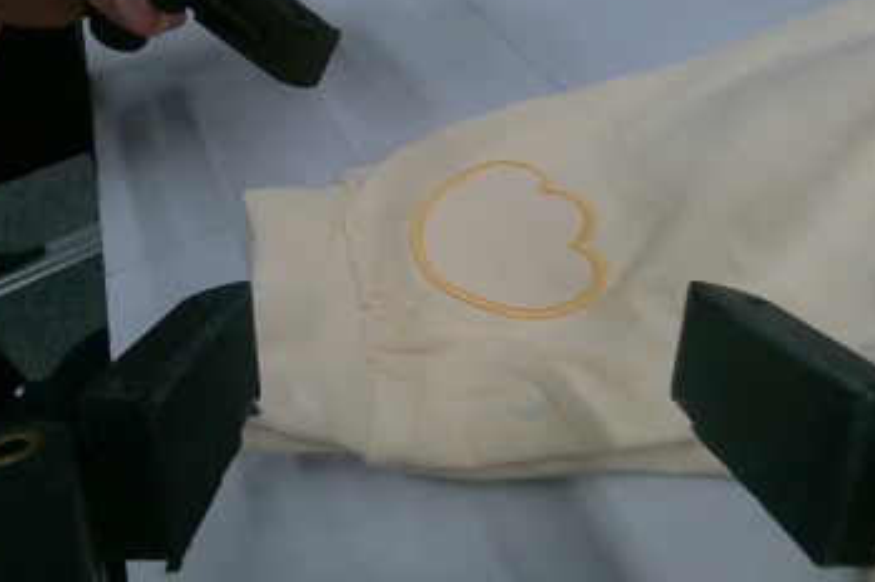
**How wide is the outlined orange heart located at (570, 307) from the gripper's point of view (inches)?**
2.2 inches

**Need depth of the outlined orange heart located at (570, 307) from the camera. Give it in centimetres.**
15.5 centimetres

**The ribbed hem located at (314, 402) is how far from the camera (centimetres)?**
13.6 centimetres

